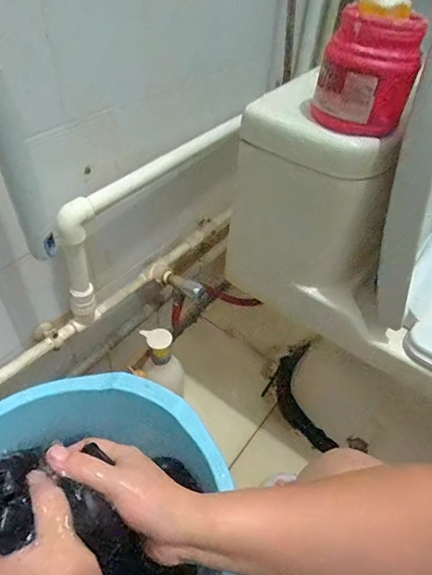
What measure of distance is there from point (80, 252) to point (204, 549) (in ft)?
1.342

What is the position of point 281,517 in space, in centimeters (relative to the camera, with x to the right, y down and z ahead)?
(4.9, 17.1, 30.8)

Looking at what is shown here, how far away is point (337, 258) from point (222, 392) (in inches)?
18.81

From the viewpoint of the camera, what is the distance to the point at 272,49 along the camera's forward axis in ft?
2.771

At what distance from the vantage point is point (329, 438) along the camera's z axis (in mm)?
877

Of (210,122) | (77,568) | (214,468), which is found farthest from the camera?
(210,122)

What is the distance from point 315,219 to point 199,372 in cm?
55.0

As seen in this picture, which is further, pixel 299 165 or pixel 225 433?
pixel 225 433

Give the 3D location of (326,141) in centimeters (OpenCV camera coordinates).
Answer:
(12.8, -16.9, 48.0)

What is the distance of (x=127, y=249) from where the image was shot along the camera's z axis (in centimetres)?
86.6

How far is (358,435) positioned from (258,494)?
0.589 m

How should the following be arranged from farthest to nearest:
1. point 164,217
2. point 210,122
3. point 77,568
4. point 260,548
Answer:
1. point 210,122
2. point 164,217
3. point 260,548
4. point 77,568

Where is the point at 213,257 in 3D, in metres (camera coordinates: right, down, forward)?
(-0.006, -0.068, 0.947)

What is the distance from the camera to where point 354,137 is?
0.459 meters

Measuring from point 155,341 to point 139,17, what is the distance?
0.696m

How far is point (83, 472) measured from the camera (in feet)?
1.003

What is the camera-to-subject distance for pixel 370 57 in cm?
41.5

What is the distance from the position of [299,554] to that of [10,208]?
47.3cm

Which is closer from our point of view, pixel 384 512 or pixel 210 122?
pixel 384 512

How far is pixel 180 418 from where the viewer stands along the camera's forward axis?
0.504 metres

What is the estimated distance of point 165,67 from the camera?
38.22 inches

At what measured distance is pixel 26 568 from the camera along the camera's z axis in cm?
25.3
